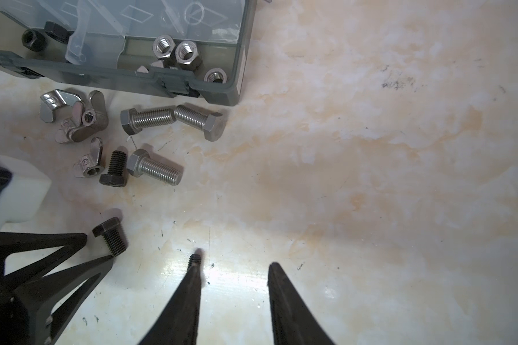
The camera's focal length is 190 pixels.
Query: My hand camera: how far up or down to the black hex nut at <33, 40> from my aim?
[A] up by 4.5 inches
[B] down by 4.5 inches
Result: A
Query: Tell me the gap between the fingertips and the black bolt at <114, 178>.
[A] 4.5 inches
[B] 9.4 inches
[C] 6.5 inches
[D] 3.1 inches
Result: C
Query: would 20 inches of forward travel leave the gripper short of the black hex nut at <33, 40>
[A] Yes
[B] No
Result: B
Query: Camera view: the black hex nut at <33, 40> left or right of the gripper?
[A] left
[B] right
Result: A
